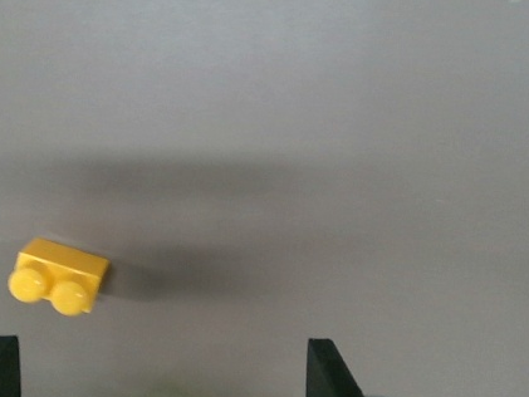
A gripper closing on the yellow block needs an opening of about 0.063 m.
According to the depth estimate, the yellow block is 0.362 m from the camera.
